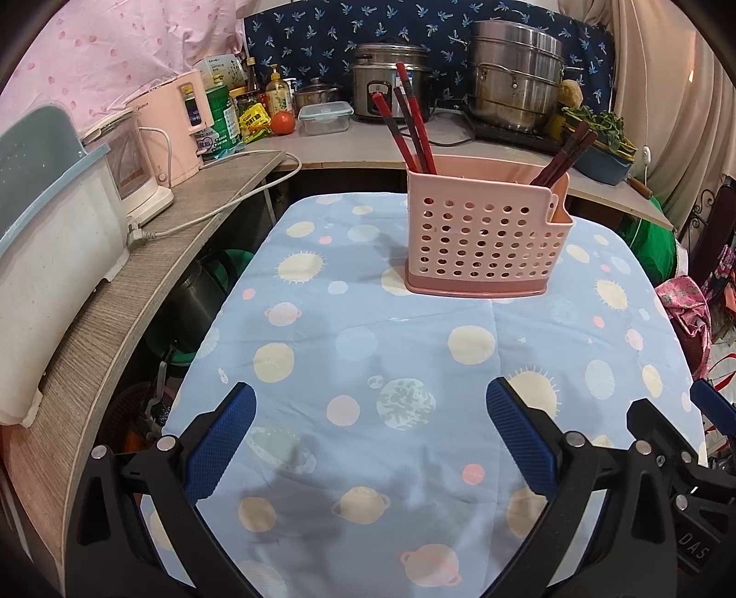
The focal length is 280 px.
(1) the depth at the surface at (360, 522)? Round it. Say it as you would aloud.
Solution: seven inches
(2) 20 inches — is the table at (322, 322) closer than that to the camera? True or false?
Solution: true
(3) Roughly how much farther back than the pink utensil holder at (488, 239) is the surface at (365, 101)? Round it. Say it as you would aloud.
Solution: sixteen inches
(4) Can you see whether the surface at (370, 359) or the surface at (313, 491) is farther from the camera?
Solution: the surface at (370, 359)
(5) closer to camera: the surface at (132, 219) or the surface at (559, 246)?
Solution: the surface at (559, 246)
(6) Guess how far the surface at (141, 238) is from the lens. Round it. Say it as you would aloud.
Solution: twelve inches
(7) What is the direct line distance between the table at (322, 322) and the pink utensil holder at (488, 239)? Round it. Say it as you would aloud.
Solution: eight inches
(8) How far is the surface at (141, 238) away from the surface at (360, 522)? Round it. Say it as you would aloud.
Solution: eighteen inches
